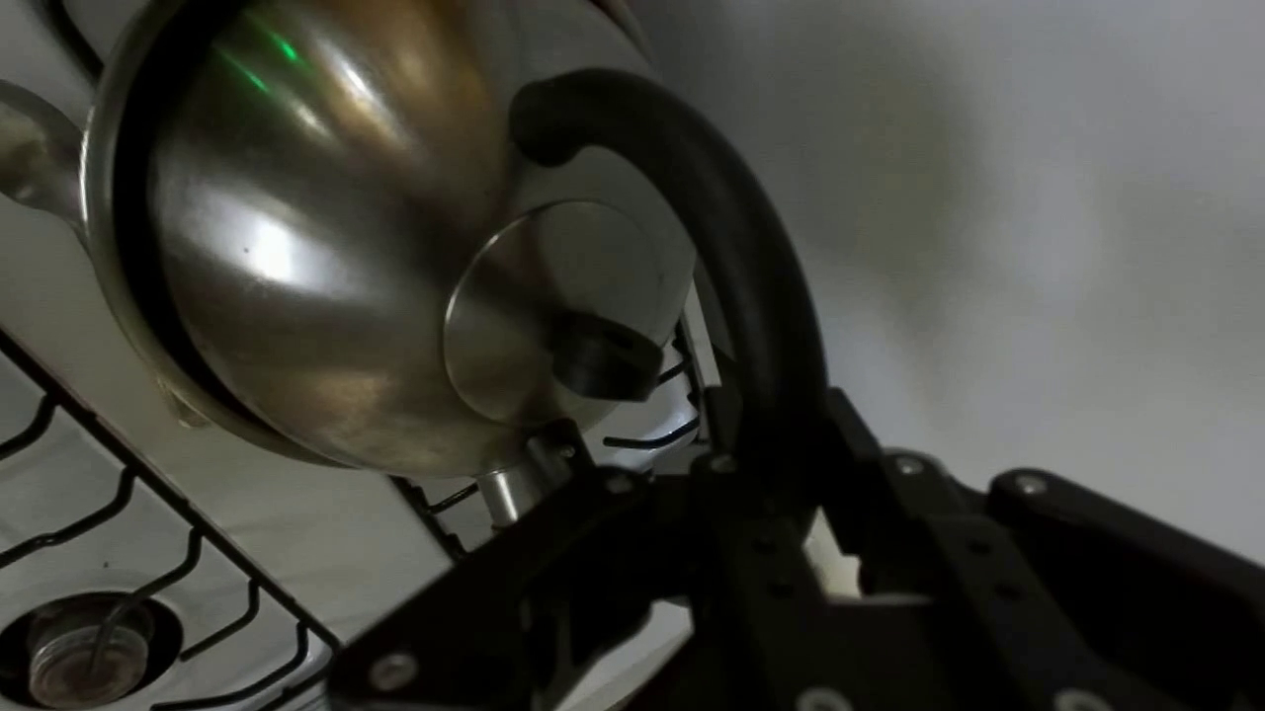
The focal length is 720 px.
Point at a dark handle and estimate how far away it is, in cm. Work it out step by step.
Location: (595, 107)
Opposite edges: (567, 74), (824, 398)
Span in the image = √((824 − 567)² + (398 − 74)²) = 414 px
Physical span ≈ 8.6 cm
Depth = focal length × physical span / span in the image = 720 × 8.6 / 414 = 15.0 cm
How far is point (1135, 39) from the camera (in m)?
0.304
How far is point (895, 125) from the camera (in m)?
0.425
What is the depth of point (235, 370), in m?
0.194
